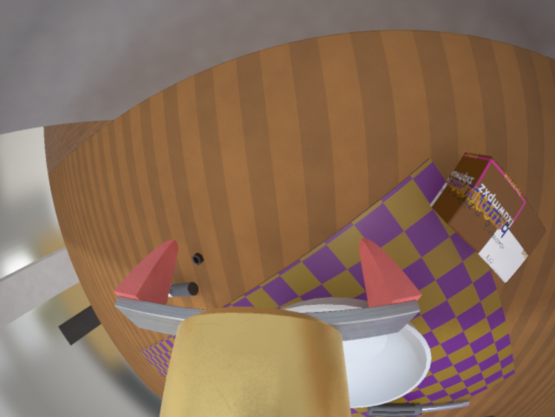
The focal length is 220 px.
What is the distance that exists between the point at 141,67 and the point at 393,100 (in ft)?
1.545

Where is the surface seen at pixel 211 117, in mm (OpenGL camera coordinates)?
(-48, 65, -146)

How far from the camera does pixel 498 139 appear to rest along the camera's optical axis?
0.079m

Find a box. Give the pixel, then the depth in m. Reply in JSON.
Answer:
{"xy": [490, 214], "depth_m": 0.068}

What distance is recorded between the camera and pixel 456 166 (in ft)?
0.308

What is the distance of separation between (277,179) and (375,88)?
0.082 meters

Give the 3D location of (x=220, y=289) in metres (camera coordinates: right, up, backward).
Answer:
(-0.053, -0.075, -0.192)

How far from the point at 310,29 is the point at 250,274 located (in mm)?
405

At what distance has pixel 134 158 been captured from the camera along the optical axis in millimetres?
192

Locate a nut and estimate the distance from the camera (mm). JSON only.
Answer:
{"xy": [198, 259], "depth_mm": 191}

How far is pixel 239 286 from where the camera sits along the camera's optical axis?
18.1 centimetres

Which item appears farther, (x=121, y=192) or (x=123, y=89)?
(x=123, y=89)

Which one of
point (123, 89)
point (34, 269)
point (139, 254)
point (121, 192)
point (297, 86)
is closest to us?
point (297, 86)

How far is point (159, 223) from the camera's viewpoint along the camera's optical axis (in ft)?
0.659

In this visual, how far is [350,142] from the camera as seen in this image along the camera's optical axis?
0.117 m

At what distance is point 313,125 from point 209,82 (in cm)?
8.4

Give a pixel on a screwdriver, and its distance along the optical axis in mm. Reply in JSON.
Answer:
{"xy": [410, 408], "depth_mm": 141}

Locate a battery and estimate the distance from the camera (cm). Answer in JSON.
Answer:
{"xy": [184, 289], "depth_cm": 19.4}

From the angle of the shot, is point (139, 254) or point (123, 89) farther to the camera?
point (123, 89)

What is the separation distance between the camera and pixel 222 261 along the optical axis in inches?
7.08

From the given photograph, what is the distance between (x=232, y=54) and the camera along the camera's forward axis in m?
0.382
